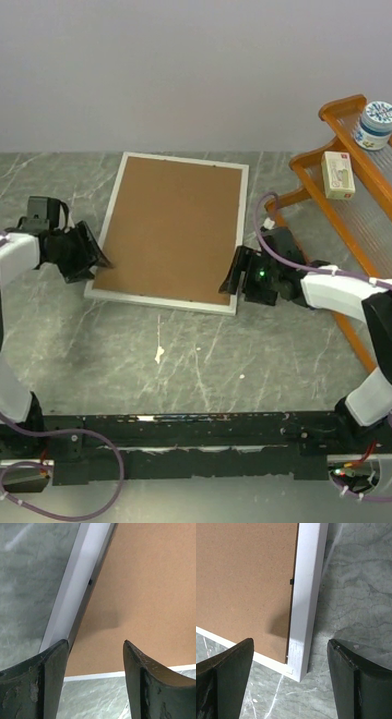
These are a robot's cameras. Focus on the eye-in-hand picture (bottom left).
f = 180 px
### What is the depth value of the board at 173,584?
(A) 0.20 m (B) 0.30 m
(A)

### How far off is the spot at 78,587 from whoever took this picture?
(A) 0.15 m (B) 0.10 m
(A)

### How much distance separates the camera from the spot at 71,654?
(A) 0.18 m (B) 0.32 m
(A)

